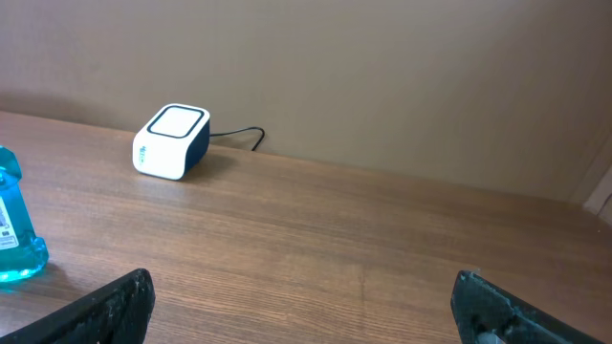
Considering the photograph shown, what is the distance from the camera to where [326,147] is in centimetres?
62.6

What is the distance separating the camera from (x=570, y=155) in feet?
1.93

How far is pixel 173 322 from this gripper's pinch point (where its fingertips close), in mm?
233

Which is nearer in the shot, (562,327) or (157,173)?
(562,327)

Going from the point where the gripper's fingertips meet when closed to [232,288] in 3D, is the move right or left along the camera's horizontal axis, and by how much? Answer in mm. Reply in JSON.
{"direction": "left", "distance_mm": 72}

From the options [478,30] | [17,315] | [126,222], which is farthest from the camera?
[478,30]

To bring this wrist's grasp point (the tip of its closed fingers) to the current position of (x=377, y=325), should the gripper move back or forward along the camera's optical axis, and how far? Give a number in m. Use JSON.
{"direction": "forward", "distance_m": 0.205}

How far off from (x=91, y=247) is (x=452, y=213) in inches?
20.38

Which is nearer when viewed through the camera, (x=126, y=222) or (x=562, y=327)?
(x=562, y=327)

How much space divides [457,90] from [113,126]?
684 mm

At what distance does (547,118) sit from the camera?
0.56 m

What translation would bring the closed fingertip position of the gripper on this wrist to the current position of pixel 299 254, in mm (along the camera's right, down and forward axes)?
(-4, 67, 281)

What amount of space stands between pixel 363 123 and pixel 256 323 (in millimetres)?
422

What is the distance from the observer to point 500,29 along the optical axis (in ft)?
1.67

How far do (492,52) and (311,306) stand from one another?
1.676ft

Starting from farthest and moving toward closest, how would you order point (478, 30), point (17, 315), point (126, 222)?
point (478, 30), point (126, 222), point (17, 315)

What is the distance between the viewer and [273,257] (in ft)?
1.20

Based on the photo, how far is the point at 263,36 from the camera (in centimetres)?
54.6

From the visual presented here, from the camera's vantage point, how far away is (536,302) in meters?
0.36

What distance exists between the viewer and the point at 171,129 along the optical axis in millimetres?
495

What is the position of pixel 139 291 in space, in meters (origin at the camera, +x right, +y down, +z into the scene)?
(-0.047, 0.034, 0.087)

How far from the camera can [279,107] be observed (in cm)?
59.8

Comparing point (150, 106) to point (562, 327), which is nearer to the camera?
point (562, 327)

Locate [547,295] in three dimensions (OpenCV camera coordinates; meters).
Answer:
(0.297, 0.152, 0.373)

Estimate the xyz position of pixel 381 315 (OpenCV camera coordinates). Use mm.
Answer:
(78, 146, 311)

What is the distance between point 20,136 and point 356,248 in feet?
2.02

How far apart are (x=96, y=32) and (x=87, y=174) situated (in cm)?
28.6
